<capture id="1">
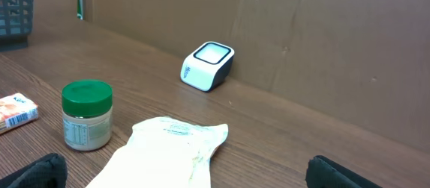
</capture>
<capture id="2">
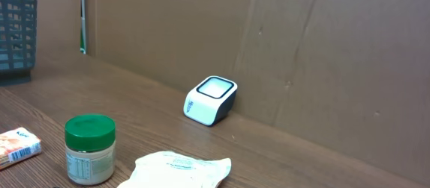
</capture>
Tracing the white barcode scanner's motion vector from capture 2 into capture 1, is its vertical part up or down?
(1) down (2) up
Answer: 2
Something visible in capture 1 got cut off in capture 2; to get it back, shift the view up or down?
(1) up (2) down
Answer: 2
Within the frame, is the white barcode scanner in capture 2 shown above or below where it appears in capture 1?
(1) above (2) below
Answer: 2
